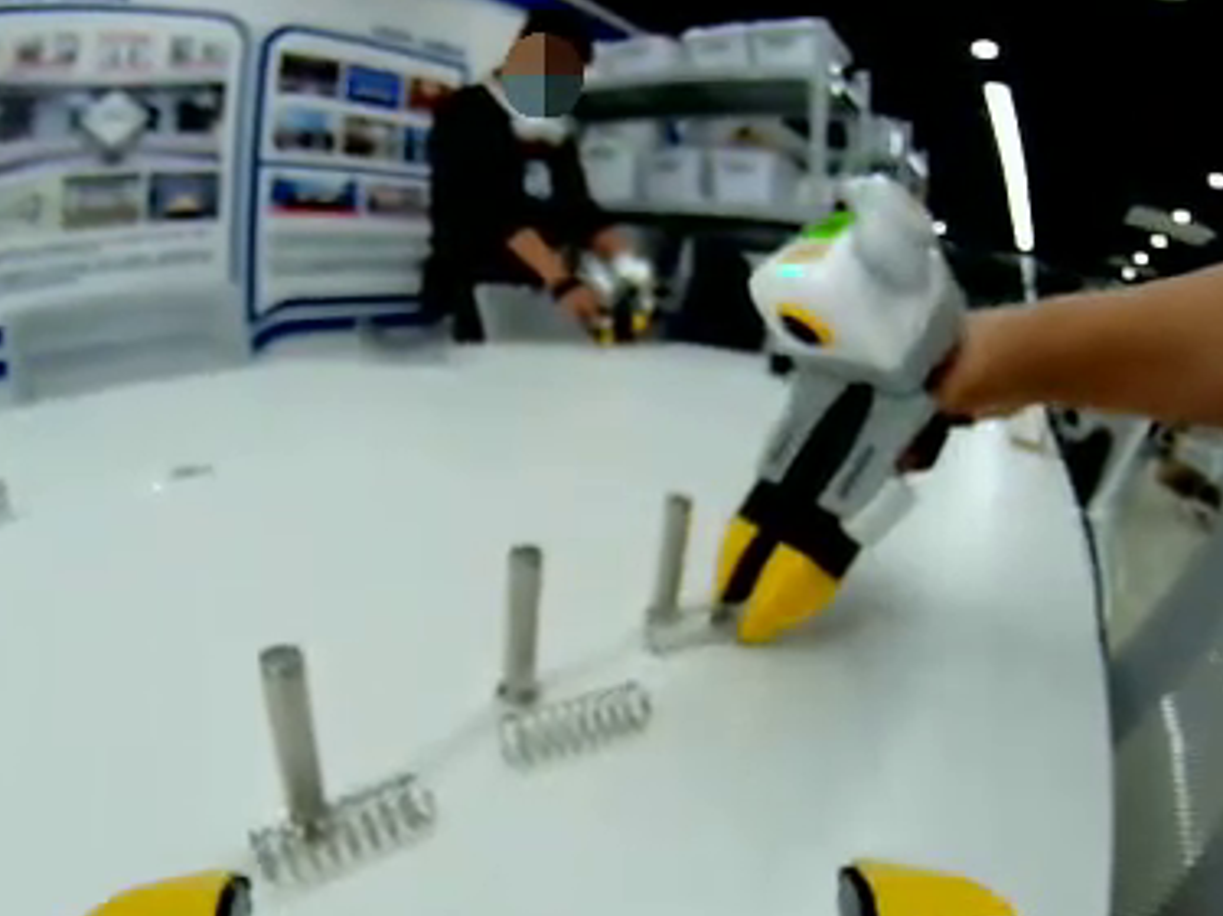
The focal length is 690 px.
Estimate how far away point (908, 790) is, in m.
0.205
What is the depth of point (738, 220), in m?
2.252
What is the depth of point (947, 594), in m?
0.358
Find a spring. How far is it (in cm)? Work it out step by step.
Pixel: (556, 731)
Edges: (504, 744), (649, 705)
Size in the image = sqrt((649 - 504)^2 + (744 - 705)^2) = 150 px
Actual size ≈ 5.2 cm
Depth = focal length * actual size / size in the image = 690 * 5.2 / 150 = 23.9 cm
